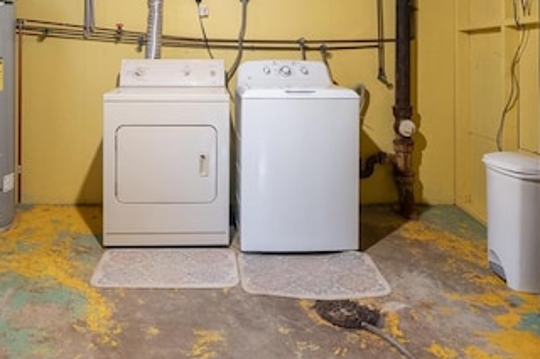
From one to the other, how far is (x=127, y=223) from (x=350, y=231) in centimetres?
128

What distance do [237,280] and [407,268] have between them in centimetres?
91

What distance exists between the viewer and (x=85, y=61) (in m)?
3.28

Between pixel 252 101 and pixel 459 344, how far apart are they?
145 cm

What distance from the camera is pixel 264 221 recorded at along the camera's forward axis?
8.98ft

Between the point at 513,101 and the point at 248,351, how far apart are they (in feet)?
7.25

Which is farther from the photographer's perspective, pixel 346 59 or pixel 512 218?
pixel 346 59

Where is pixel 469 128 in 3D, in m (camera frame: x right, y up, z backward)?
(1.41, 0.39, -3.54)

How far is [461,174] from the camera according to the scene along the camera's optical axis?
370 centimetres

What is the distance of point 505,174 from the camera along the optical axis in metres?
2.42

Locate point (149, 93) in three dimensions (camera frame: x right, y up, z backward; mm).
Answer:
(-720, 514, -2709)

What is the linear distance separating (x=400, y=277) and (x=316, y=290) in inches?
18.6

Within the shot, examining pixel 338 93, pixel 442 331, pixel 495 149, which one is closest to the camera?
pixel 442 331

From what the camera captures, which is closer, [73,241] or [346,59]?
[73,241]

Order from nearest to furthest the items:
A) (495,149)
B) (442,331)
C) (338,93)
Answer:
(442,331) < (338,93) < (495,149)

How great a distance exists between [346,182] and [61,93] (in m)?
2.14

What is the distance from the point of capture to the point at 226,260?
2696mm

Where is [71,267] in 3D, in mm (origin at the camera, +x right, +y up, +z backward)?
(-1061, -456, -2520)

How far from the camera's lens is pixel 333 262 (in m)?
2.73

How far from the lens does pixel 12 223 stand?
3047 millimetres

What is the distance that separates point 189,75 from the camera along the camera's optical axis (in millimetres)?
3092

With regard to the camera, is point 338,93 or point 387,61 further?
point 387,61

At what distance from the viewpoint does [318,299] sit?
2.33m
